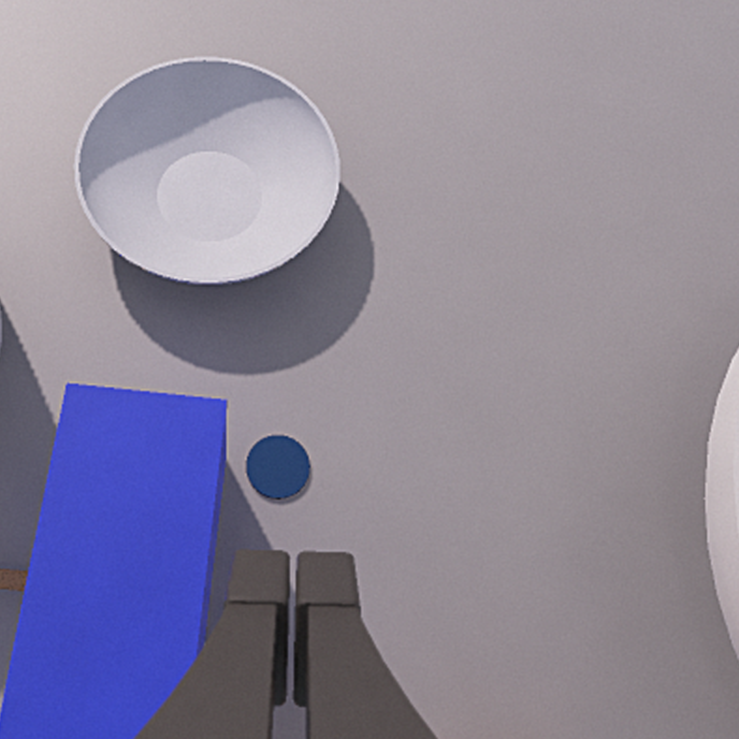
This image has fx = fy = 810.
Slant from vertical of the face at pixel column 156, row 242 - 60°
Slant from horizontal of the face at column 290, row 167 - 32°
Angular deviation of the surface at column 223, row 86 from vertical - 44°
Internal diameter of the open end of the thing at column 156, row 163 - 99mm
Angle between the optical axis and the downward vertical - 22°
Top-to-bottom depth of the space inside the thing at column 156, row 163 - 24mm
